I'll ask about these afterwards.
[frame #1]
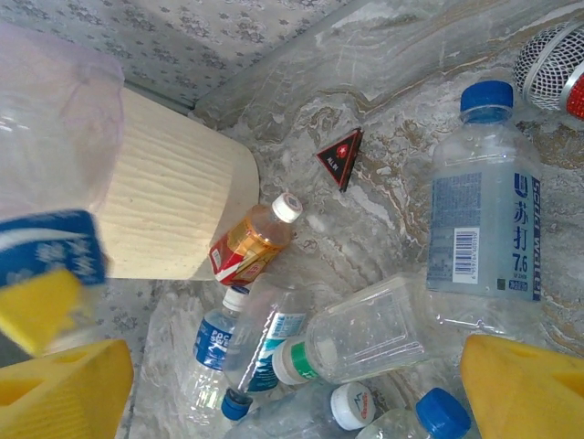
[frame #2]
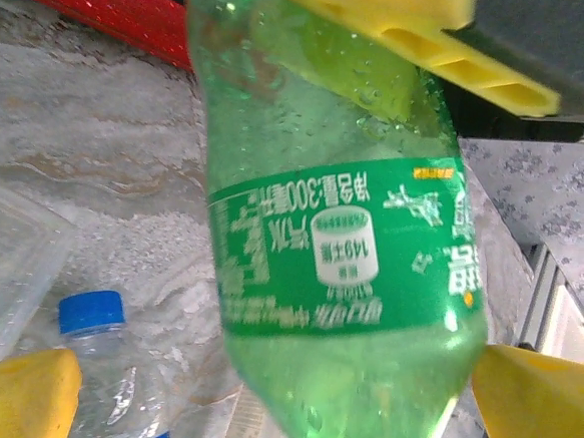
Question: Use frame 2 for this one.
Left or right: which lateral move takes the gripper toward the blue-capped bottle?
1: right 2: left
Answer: 2

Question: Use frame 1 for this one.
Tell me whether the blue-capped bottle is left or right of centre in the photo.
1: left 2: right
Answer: 2

